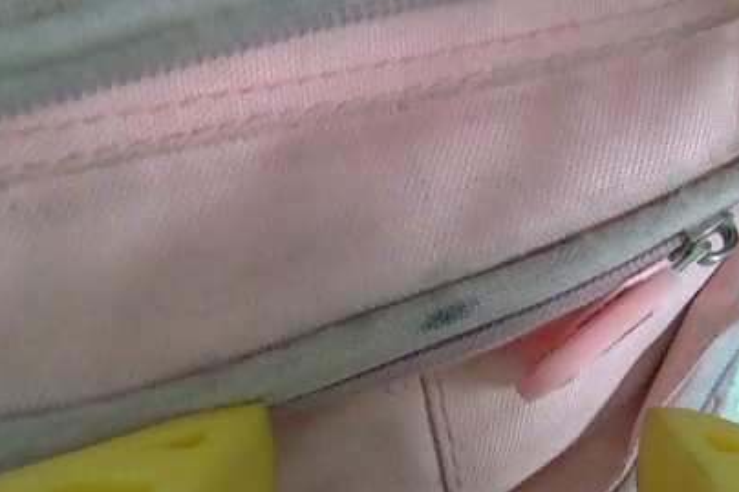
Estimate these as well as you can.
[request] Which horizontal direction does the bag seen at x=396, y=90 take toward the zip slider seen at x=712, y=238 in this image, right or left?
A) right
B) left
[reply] A)
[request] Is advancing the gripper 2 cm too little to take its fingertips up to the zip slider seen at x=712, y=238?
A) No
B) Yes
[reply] B)
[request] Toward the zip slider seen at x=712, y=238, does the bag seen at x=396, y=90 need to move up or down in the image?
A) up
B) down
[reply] B)
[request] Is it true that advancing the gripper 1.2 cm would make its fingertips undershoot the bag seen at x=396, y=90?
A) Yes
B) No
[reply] A)
